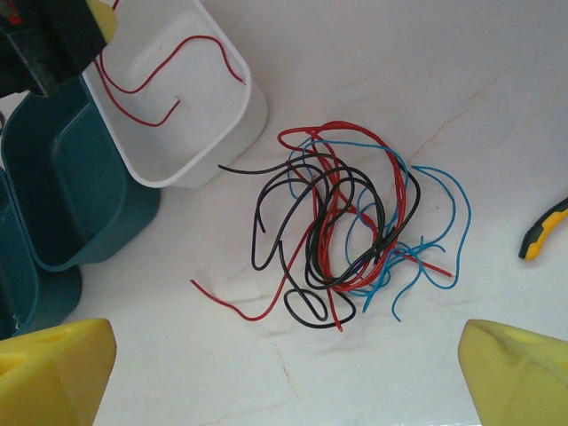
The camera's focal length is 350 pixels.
[request] If this photo were cropped to just its right half, would most of the yellow-and-black handle survive the crop?
[reply] yes
[request] Looking through the wrist camera, on which side of the gripper would you find the yellow-and-black handle: right or left?
[reply] right
